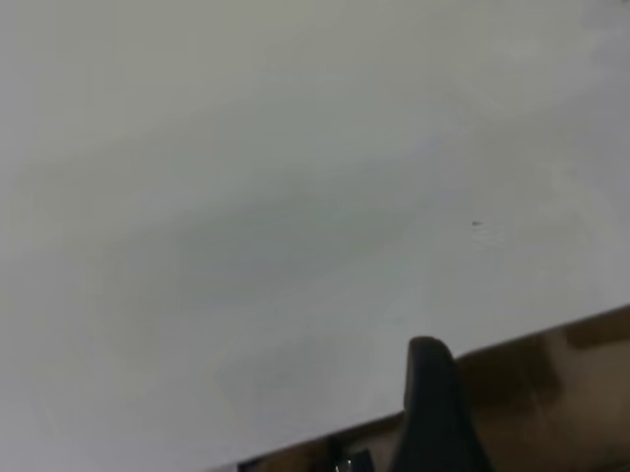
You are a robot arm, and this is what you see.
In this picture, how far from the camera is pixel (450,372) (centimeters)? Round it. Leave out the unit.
11
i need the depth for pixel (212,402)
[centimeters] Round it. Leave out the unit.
41
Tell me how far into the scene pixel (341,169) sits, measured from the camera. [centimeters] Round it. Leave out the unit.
47
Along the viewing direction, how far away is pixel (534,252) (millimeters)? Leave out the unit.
443
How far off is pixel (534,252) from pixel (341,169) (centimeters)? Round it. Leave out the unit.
16
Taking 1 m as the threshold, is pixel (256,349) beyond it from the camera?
no
